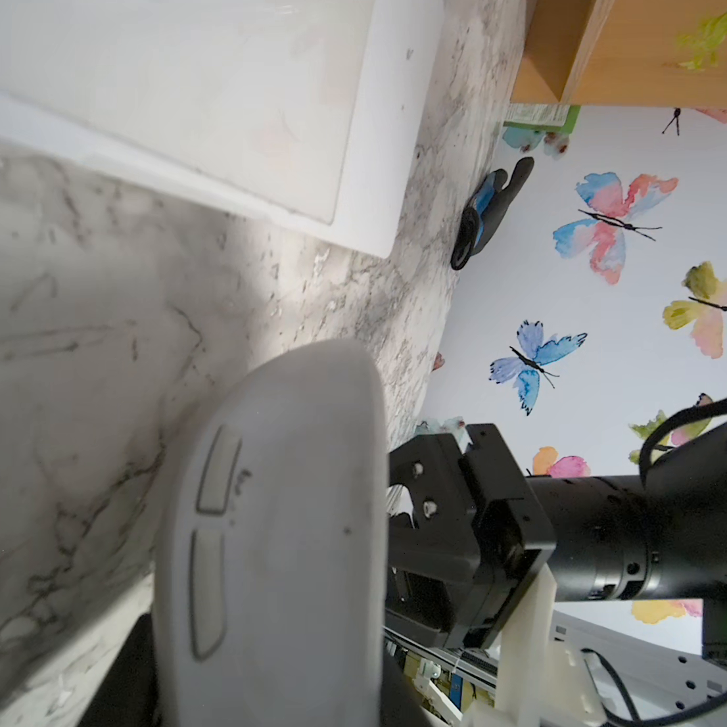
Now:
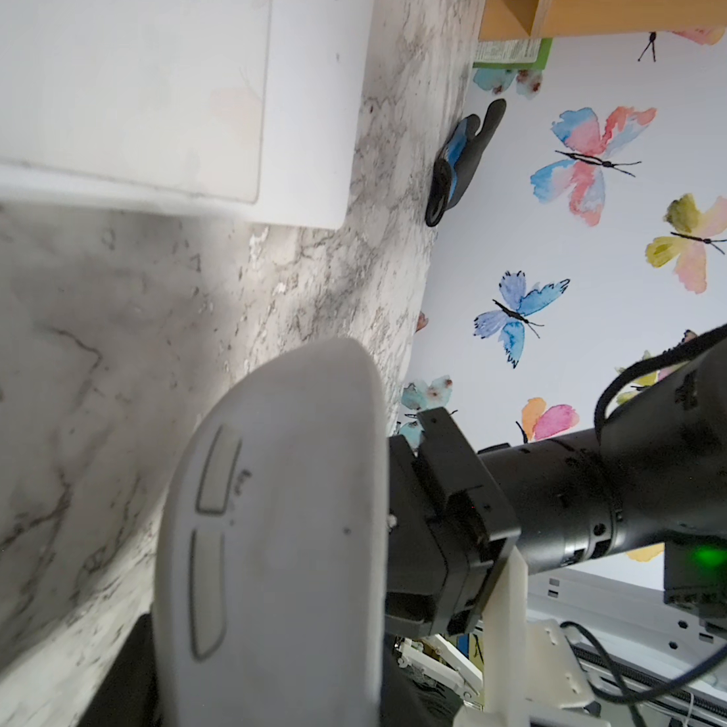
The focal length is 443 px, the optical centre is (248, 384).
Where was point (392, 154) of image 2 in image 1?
[430, 197]
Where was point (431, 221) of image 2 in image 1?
[456, 265]
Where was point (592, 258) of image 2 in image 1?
[610, 315]
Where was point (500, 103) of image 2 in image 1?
[528, 161]
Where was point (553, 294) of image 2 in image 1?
[570, 347]
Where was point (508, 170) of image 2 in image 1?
[531, 224]
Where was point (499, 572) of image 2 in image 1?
[525, 588]
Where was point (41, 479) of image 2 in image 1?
[147, 435]
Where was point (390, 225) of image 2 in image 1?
[421, 263]
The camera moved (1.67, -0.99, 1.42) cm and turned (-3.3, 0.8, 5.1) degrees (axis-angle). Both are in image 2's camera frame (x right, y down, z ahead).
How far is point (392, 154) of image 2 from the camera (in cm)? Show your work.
Match in image 1: (430, 197)
Lens distortion: small, but non-square pixels can throw off triangulation
Depth by eye ≈ 29.6 cm
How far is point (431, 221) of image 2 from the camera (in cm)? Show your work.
Match in image 1: (456, 265)
Lens distortion: small, but non-square pixels can throw off triangulation
Depth by eye ≈ 51.7 cm
